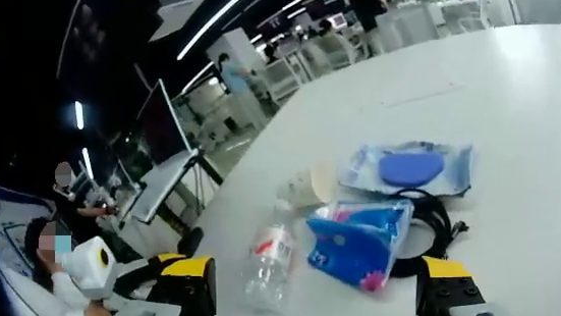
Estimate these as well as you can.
If the blue tissue pack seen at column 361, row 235 slides right in the image, does the sideways gap between it and the bottle seen at column 271, row 251 get smaller? Format: JSON
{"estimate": "no"}

Camera's view: is rightward or leftward the way to push the bottle seen at column 271, row 251 so it ends up touching the blue tissue pack? Format: JSON
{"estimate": "rightward"}

